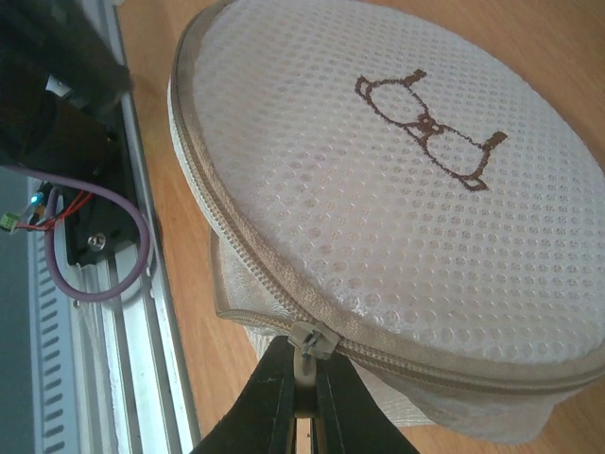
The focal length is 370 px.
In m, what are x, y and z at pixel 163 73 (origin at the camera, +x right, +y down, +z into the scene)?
(-0.134, -0.148, 0.361)

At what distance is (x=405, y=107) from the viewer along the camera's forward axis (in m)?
0.127

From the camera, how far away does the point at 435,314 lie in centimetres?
8.6

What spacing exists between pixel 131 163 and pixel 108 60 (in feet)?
0.907

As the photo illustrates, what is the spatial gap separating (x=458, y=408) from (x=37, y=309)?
34.4 centimetres

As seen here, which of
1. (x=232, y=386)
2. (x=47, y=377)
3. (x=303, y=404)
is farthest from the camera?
(x=47, y=377)

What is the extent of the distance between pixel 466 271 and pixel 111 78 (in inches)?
3.71

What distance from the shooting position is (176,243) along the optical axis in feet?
0.961

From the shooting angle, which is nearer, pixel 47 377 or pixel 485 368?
pixel 485 368

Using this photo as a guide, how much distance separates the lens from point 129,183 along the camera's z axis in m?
0.318

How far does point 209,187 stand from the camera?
0.089 metres

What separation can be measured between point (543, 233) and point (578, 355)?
3.6 cm

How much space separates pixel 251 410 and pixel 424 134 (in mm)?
100

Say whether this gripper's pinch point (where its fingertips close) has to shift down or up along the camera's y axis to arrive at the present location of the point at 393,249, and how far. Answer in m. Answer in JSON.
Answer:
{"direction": "up", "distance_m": 0.028}

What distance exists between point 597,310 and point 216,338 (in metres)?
0.215

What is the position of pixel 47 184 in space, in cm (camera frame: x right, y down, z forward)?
(-23.1, -3.6, 33.7)

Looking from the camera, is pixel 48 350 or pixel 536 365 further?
pixel 48 350

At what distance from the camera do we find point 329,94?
0.396ft

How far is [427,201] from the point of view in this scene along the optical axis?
105 millimetres

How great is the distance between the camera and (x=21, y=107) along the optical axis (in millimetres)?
239

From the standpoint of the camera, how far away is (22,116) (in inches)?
9.46

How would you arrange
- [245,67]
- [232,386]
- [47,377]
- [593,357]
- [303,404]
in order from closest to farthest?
1. [303,404]
2. [593,357]
3. [245,67]
4. [232,386]
5. [47,377]

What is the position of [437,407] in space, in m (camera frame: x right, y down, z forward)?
(0.034, 0.046, 0.092)

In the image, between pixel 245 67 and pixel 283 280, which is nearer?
pixel 283 280

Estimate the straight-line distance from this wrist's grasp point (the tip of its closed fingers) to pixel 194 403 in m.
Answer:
0.188

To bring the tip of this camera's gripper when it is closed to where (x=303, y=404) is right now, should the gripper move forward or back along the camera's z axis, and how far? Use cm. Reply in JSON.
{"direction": "back", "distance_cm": 2.6}

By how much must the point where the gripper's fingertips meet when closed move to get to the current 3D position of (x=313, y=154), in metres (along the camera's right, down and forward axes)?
(0.003, -0.053, 0.009)
